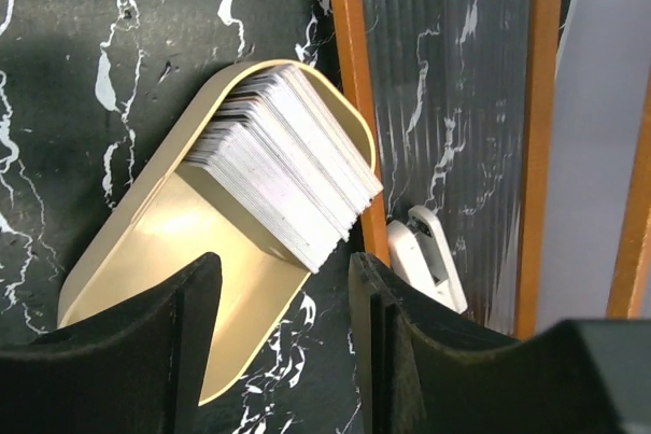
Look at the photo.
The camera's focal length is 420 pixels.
### How far apart sideways are the gripper tips and the tan oval dish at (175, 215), and in what direction in centimeters? Format: JSON Use signs: + is left.
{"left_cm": 6.3}

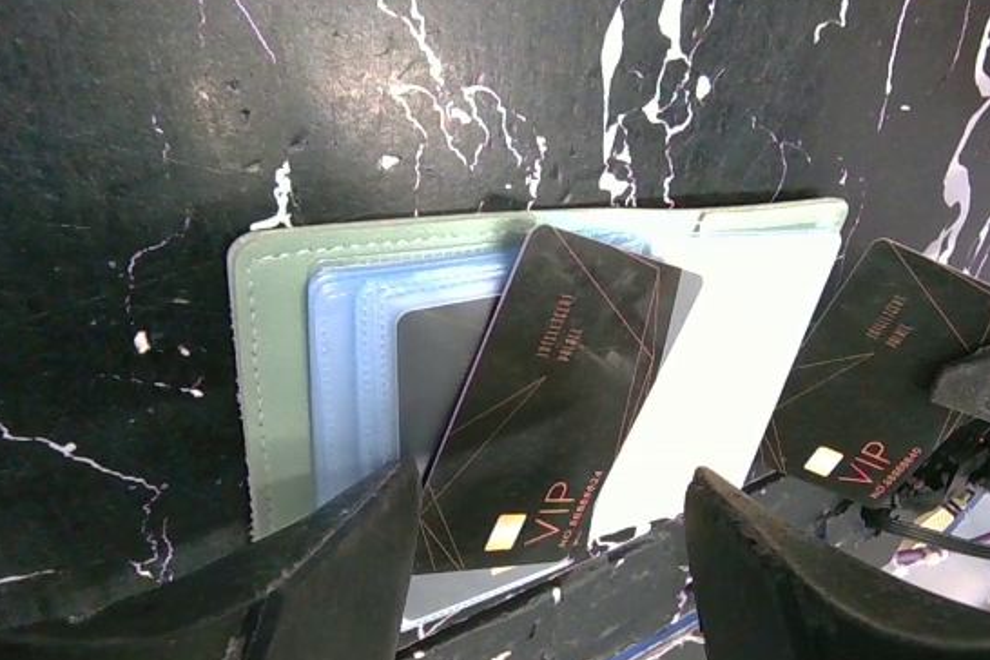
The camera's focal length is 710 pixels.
### How far apart sideways are the gripper tips and the black VIP card at (856, 419), and in what direction in centimeters? Format: JSON Use signs: + is left.
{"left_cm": -9.4}

